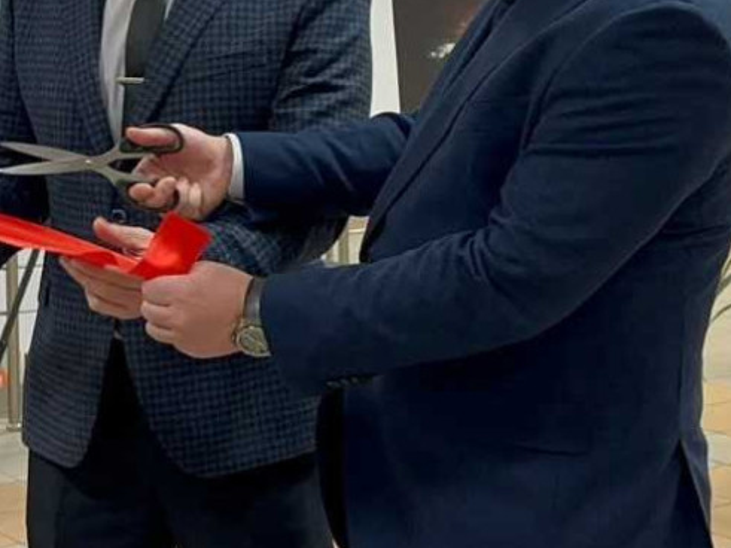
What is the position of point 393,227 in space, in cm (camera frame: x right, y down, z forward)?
(3, -5, 161)

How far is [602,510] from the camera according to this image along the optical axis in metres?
1.52

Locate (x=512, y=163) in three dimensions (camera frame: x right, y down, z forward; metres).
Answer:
(0.13, -0.10, 1.52)

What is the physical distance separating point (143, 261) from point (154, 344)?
14.7 inches

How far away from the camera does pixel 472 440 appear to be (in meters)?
1.54

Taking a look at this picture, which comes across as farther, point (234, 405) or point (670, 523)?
point (234, 405)

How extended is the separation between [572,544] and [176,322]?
41 centimetres

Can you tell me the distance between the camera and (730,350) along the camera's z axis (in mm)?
7150

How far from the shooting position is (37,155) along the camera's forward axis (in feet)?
6.10

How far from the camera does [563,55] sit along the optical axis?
4.76 feet

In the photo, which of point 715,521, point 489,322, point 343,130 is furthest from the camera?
point 715,521

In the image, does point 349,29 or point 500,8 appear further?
point 349,29

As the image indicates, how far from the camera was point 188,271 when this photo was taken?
1.57 meters

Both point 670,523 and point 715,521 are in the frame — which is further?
point 715,521

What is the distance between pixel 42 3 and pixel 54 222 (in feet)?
0.91

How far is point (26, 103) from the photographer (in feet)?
6.87

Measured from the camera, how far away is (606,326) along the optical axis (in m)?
1.50

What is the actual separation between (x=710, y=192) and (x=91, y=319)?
31.5 inches

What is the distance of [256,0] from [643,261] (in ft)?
2.19

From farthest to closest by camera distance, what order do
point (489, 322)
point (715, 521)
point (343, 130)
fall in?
point (715, 521) > point (343, 130) > point (489, 322)

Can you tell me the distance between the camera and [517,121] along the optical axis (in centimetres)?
150

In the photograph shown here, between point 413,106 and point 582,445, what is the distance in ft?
11.5

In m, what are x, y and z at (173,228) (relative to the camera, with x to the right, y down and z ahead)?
(-0.18, -0.04, 1.56)
